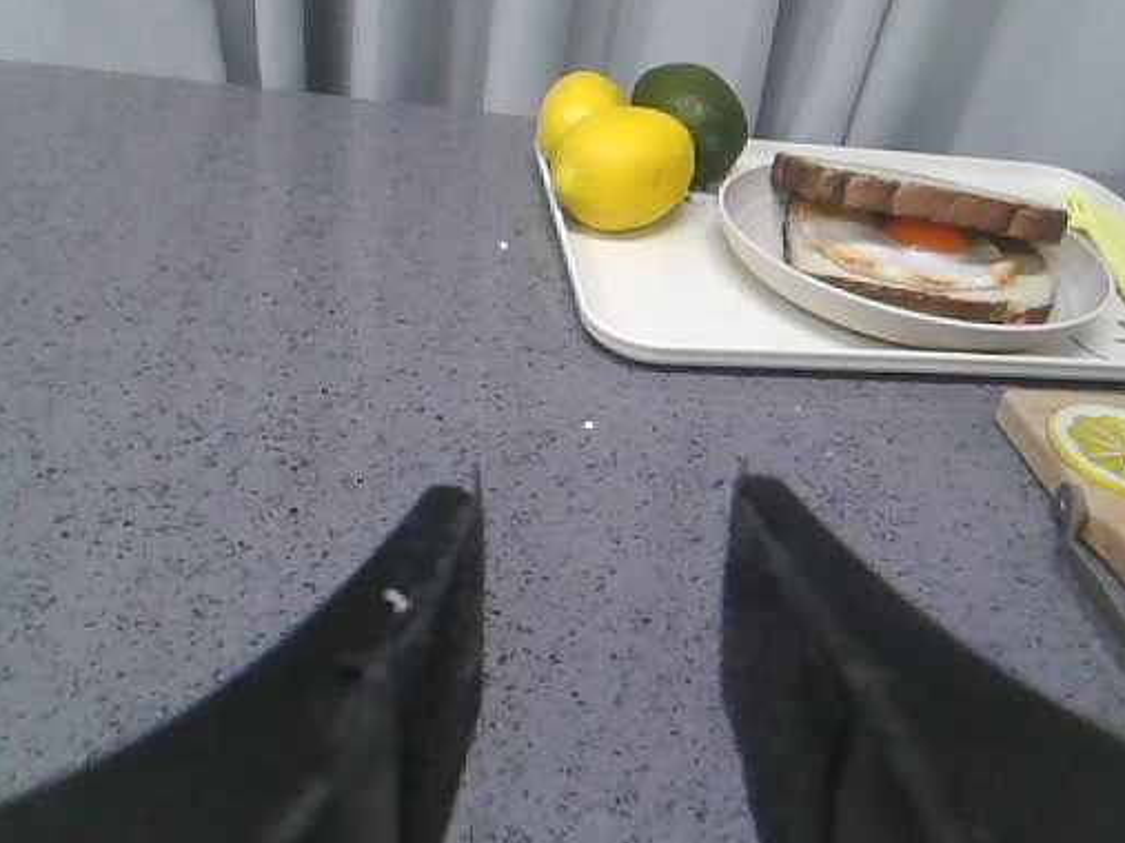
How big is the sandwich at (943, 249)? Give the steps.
Physical span ≈ 13.7 cm
Endpoints: (784, 214), (1055, 274)
Apparent span = sqrt((1055 - 784)^2 + (274 - 214)^2) = 278 px
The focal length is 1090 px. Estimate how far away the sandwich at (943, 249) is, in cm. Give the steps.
Depth = focal length * physical span / apparent span = 1090 * 13.7 / 278 = 53.7 cm
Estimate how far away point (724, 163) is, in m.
0.622
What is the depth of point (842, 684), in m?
0.078
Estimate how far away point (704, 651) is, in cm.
31.8
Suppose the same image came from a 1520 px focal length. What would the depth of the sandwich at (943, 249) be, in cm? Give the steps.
Depth = focal length * physical span / apparent span = 1520 * 13.7 / 278 = 74.9 cm
